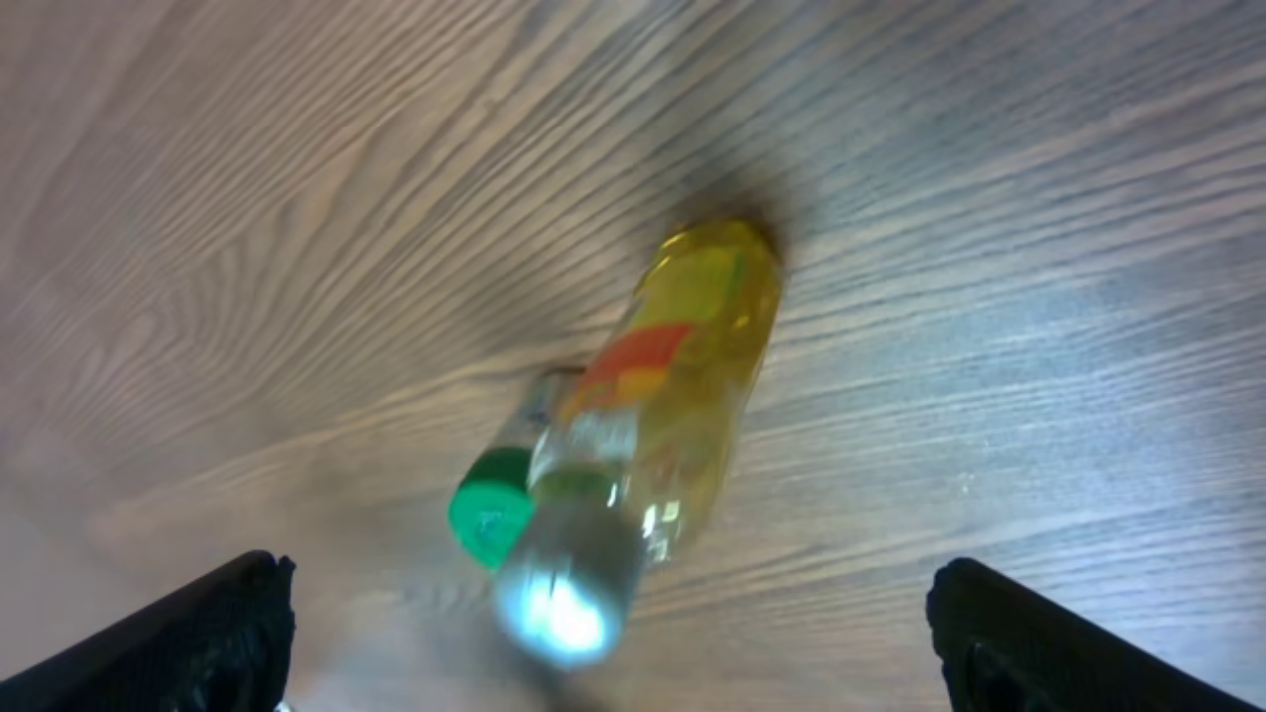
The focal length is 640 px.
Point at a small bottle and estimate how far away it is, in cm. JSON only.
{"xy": [630, 457], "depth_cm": 15.3}
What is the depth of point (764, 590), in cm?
37.4
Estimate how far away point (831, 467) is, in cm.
30.5
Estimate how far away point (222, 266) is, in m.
0.374
